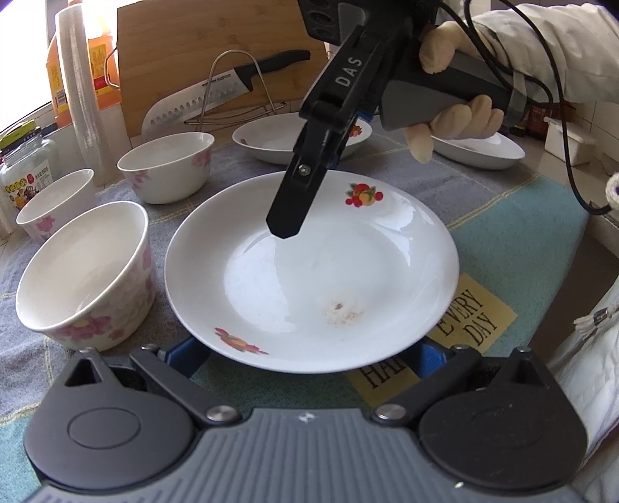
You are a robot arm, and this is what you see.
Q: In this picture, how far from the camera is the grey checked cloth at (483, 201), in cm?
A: Close to 26.4 cm.
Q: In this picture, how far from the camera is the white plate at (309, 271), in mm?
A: Close to 181 mm.
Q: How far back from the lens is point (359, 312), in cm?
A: Around 15.7 cm.
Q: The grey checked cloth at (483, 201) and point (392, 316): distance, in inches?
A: Roughly 8.1 in in a straight line.
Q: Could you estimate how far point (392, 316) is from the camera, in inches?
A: The depth is 5.9 in.
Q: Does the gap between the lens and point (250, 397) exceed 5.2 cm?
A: yes
